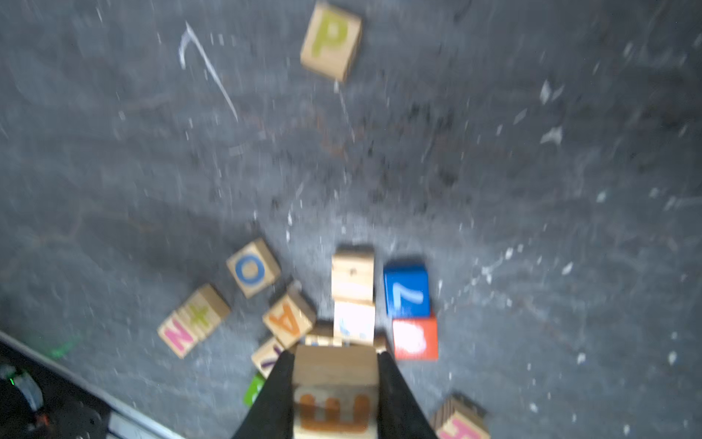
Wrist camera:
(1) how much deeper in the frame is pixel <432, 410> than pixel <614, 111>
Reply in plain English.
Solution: Around 5 cm, I think.
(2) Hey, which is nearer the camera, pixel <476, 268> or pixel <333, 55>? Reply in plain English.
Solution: Pixel <333, 55> is closer.
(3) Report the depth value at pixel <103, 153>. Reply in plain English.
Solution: Pixel <103, 153> sits about 20 cm away.
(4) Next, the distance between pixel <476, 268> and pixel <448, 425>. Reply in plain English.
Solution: Roughly 11 cm in a straight line.
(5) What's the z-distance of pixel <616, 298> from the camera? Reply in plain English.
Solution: About 17 cm from the camera.
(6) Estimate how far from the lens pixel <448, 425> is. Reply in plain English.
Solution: Maybe 18 cm.
